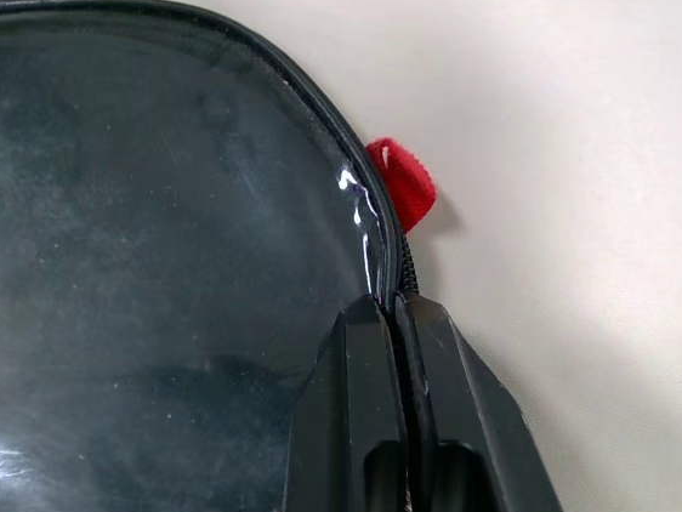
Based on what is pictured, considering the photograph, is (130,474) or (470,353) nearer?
(470,353)

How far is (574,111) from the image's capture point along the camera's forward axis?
5.23 inches

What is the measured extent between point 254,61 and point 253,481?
97 millimetres

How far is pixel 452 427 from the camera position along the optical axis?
62 millimetres

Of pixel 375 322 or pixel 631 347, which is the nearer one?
pixel 375 322

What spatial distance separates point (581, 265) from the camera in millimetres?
117

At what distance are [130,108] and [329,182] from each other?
56 millimetres

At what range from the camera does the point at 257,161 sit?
113 millimetres

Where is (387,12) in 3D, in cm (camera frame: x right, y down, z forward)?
(1.4, -7.2, 14.2)

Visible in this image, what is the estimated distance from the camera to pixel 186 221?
111 mm

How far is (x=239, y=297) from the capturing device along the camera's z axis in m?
0.105

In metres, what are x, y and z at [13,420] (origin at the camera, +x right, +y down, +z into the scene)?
(-0.071, 0.036, 0.101)

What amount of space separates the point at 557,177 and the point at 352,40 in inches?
2.71

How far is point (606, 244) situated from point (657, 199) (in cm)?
2.1

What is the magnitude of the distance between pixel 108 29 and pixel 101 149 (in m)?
0.034

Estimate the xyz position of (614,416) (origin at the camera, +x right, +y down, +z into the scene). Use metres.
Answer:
(0.061, 0.036, 0.105)

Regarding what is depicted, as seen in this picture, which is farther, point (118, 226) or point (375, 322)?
point (118, 226)

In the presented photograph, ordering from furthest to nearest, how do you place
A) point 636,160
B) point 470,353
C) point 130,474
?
point 636,160 > point 130,474 > point 470,353

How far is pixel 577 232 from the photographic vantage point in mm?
120

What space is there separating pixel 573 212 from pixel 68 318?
125 millimetres

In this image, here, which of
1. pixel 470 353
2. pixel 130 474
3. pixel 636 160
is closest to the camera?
pixel 470 353

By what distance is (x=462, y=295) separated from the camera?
4.50 inches

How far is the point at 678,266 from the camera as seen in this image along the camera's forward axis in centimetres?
11.9
